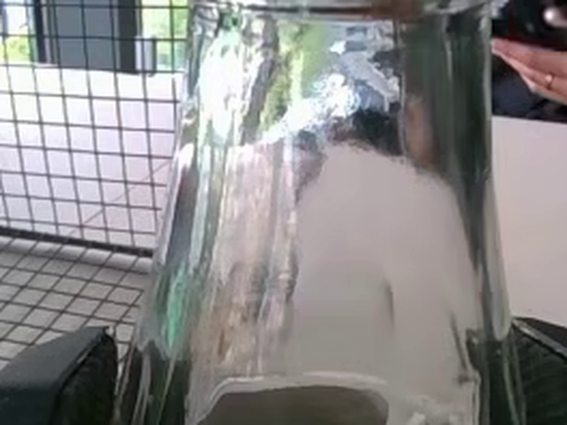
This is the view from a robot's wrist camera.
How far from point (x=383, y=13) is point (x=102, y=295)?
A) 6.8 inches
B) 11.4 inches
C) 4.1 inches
B
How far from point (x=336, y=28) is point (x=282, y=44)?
0.2 inches
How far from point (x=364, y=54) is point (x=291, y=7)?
0.3 inches
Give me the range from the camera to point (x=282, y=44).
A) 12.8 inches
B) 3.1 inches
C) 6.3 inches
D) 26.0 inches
B
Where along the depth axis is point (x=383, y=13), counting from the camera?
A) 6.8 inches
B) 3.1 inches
B
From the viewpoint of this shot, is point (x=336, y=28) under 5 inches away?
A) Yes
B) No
A
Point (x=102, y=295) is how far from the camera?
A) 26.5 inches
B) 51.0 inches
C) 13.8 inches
C
